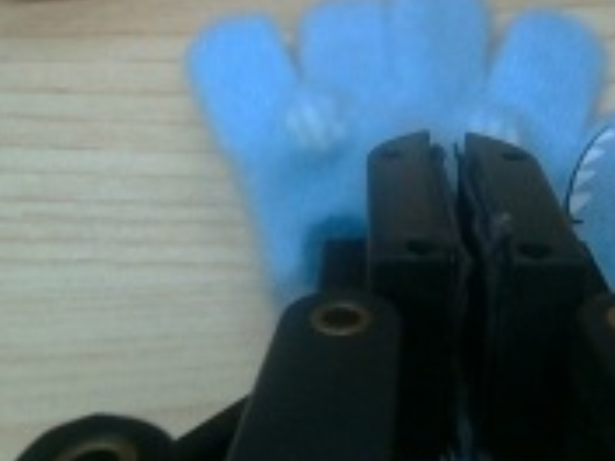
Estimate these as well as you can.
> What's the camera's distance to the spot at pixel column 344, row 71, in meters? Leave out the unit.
0.128
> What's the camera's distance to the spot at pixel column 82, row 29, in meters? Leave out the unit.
0.174
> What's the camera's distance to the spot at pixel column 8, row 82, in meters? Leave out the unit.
0.172
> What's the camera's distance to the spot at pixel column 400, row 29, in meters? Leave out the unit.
0.132
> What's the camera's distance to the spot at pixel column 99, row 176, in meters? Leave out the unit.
0.155
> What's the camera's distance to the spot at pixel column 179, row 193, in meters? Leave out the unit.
0.149
